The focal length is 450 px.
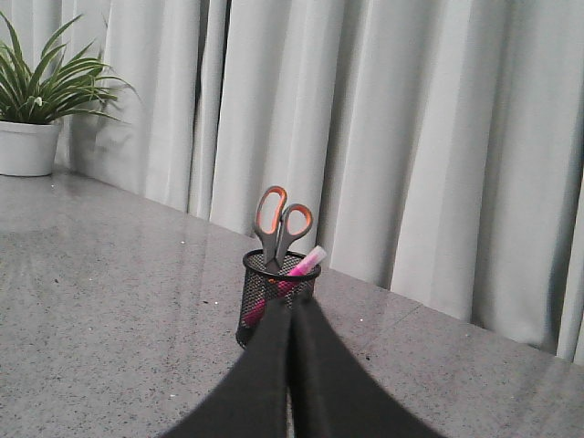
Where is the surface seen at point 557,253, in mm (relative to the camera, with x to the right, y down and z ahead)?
(365, 61, 627)

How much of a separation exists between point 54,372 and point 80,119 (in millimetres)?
954

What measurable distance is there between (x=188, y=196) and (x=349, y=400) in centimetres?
97.5

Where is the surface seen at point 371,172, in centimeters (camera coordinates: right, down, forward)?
(12.5, -6.0, 73.2)

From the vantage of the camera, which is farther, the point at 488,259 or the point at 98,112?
the point at 98,112

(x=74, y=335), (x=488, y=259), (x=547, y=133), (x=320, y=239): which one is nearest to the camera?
(x=74, y=335)

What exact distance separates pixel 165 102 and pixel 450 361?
2.629 ft

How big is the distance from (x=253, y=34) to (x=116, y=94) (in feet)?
1.456

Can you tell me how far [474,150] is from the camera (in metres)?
0.650

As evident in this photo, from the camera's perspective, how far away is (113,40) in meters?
1.066

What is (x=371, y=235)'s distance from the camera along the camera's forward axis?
2.457ft

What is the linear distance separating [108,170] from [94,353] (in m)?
0.814

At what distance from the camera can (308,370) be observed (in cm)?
7.9

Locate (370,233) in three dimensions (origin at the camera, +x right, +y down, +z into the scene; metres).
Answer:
(0.127, 0.040, 0.748)

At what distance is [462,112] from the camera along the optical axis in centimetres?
64.1

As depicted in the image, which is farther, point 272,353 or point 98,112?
point 98,112

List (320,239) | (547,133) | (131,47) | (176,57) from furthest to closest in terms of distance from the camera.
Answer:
(131,47) → (176,57) → (320,239) → (547,133)

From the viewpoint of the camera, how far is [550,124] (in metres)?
0.615

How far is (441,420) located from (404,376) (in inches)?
2.71

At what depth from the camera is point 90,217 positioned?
2.822 ft

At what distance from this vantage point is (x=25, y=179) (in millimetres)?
1073

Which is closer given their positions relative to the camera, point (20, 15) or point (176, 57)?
point (176, 57)

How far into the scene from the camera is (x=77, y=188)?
3.510 feet
